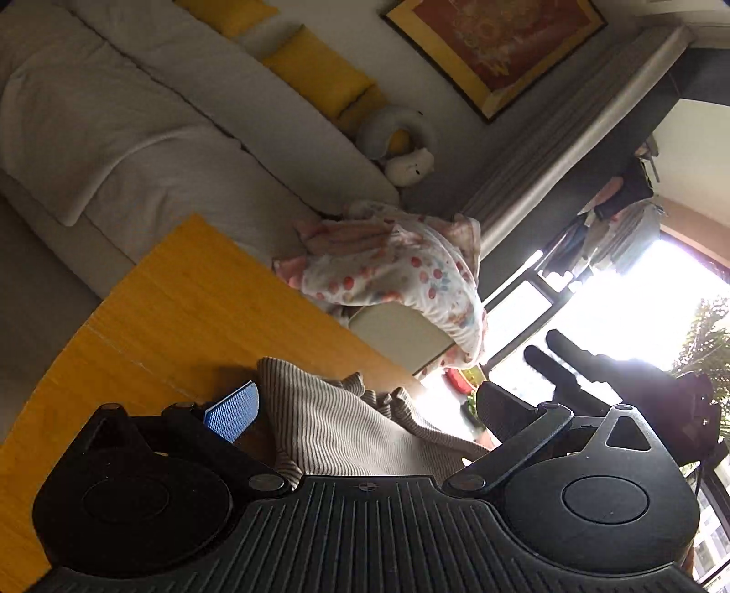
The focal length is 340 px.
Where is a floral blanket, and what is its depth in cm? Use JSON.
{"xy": [383, 254], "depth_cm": 68.1}
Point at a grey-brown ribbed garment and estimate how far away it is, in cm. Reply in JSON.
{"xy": [331, 427], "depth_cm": 27.6}
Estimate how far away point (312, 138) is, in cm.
110.0
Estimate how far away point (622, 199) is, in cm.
160.9
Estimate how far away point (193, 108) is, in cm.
87.9
